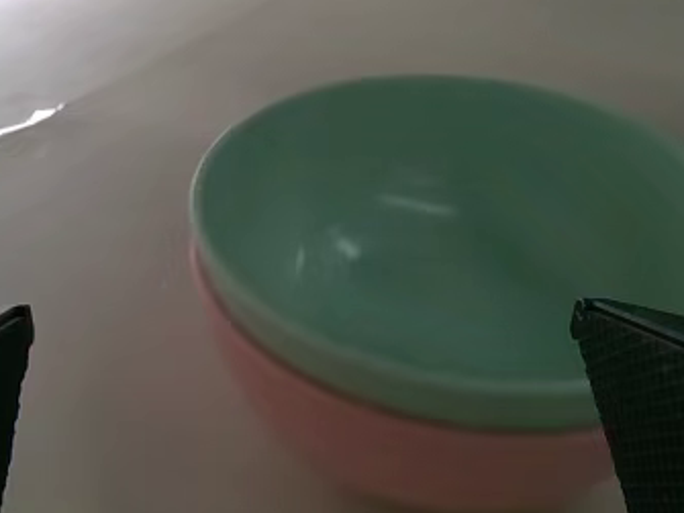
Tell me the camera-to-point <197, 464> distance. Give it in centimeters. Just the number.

21.0

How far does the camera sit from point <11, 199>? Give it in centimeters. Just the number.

31.6

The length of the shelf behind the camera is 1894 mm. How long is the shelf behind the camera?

The shelf behind the camera is 1894 mm long.

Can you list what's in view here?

There is a green bowl stacked in a pink bowl on a greyish surface, with dark gripper fingers at the left and right edges.

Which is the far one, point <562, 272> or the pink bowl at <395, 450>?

point <562, 272>

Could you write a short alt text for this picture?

A green bowl nested inside a pink bowl, seen between the dark fingers of a gripper.

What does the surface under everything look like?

It is a plain, greyish-beige surface with a bright, shiny patch near the left edge.

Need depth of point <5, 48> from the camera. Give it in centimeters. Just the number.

44.5

